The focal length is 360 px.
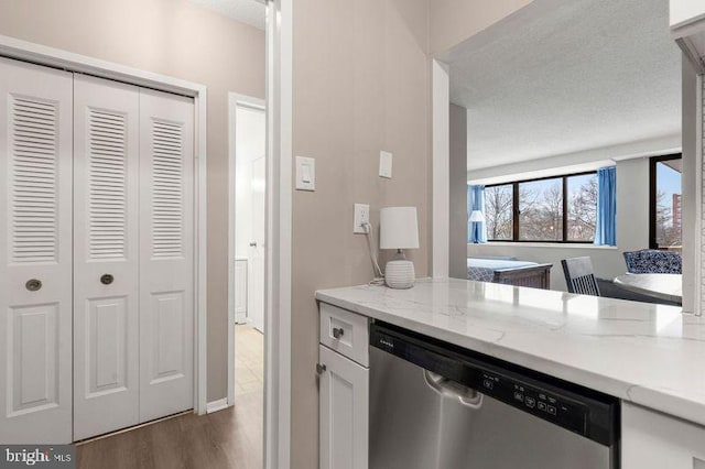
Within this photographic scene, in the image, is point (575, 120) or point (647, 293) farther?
point (575, 120)

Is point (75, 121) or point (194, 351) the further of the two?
point (194, 351)

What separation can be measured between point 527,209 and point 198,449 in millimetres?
7045

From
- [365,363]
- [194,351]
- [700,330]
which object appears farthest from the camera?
[194,351]

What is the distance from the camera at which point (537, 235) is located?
6934 mm

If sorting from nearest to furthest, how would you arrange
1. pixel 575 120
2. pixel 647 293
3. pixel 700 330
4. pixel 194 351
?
pixel 700 330
pixel 647 293
pixel 194 351
pixel 575 120

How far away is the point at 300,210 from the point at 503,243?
6.90 metres

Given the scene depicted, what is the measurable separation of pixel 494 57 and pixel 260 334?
3.45 meters

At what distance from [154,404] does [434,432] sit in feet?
6.22

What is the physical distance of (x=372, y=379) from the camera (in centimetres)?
109

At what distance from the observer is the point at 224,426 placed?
206 cm

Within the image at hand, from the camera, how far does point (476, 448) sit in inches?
31.3

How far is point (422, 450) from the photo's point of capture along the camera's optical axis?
931 mm

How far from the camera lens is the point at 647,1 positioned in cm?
200

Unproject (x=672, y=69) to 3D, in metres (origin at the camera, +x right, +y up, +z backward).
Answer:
(2.61, 1.34, -2.89)

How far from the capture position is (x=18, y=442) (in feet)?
5.74

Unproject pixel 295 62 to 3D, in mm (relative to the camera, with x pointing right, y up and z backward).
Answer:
(-214, 649, -1338)

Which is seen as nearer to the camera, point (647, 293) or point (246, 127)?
point (647, 293)

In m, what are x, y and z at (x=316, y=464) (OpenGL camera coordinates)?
(-0.14, -0.87, -1.35)

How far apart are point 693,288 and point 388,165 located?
3.57ft

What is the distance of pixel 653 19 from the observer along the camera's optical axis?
2.17m

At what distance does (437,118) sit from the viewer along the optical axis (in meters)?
1.72

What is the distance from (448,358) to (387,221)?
0.67m
